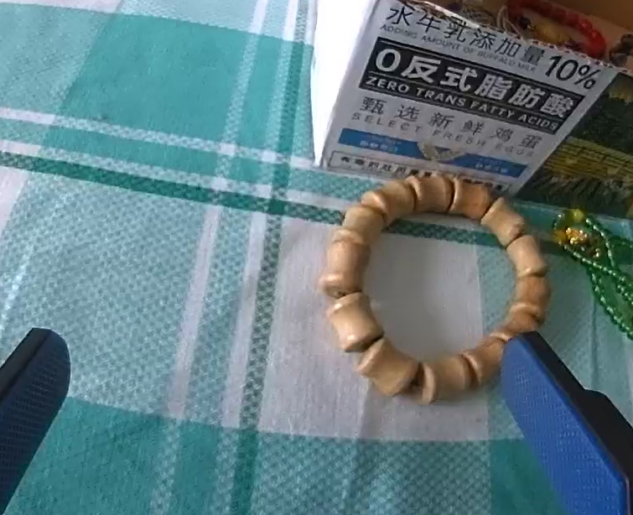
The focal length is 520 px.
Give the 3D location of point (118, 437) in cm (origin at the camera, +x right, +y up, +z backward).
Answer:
(-5.5, -5.2, -13.3)

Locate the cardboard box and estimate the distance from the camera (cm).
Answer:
(464, 110), 16.5 cm

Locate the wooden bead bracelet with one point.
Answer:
(433, 282)

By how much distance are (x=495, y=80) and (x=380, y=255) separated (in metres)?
0.072

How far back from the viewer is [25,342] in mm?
96

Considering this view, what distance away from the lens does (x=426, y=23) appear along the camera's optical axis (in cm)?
13.4

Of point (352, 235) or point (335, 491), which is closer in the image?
point (335, 491)

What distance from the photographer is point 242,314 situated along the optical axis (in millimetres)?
161

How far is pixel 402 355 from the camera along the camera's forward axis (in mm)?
154

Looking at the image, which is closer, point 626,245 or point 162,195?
point 162,195

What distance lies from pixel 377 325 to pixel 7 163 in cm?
14.2

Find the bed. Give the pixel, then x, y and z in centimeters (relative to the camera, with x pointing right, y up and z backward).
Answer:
[34,153], at (-10.4, 3.6, -16.9)

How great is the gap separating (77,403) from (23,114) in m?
0.116

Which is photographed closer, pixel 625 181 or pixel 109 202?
pixel 109 202

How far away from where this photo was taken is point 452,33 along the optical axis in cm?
13.6

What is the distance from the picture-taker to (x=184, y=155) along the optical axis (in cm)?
18.4

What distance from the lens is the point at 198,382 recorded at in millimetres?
147

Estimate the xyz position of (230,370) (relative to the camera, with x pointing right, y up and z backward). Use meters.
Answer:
(-0.025, -0.034, -0.152)

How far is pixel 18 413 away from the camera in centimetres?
8.5

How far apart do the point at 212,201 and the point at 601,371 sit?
164 mm
